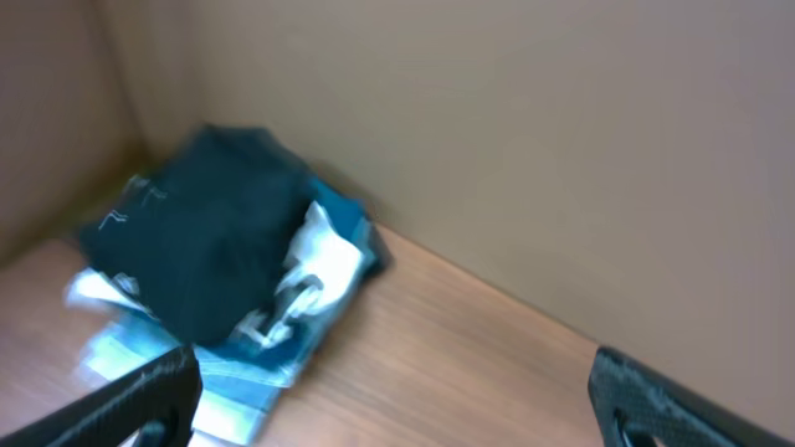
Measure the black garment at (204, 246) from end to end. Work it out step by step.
Real size ≈ 19.0 cm
Opposite edges: (139, 301), (303, 164)
Apparent size = √((303 - 139)² + (301 - 164)²) = 214 px
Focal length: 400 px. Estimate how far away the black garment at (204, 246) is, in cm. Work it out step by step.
Distance from the camera = focal length × real size / apparent size = 400 × 19.0 / 214 = 35.5 cm
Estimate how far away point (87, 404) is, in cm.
6.6
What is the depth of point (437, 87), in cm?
43.8
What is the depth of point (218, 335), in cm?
33.5
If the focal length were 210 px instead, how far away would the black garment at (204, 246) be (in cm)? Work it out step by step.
Distance from the camera = focal length × real size / apparent size = 210 × 19.0 / 214 = 18.6 cm
